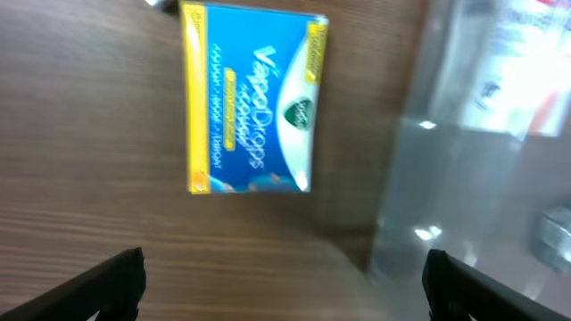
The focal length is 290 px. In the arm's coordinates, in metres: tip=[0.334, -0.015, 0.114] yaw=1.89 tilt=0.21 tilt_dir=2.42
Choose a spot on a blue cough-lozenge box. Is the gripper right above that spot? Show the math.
Blue cough-lozenge box: pixel (254, 48)
Going straight down, the gripper lands at: (256, 162)
Offset right in the picture ≈ 0.000 m
Offset up in the picture ≈ 0.067 m
Picture right, in the arm's axes = (cos(yaw), sin(yaw)) = (cos(1.89), sin(1.89)) = (-0.314, 0.949)
Picture up, in the arm's axes = (-sin(yaw), cos(yaw)) = (-0.949, -0.314)
Move = offset right × picture right + offset up × picture up = 0.000 × (-0.314, 0.949) + 0.067 × (-0.949, -0.314) = (-0.064, -0.021) m
New position = tip + move = (0.334, -0.015) + (-0.064, -0.021) = (0.270, -0.036) m
Distance to move = √((-0.064)² + (-0.021)²) = 0.067 m
Lined up (within 0.02 m)? 0.067 ≥ 0.02, so no
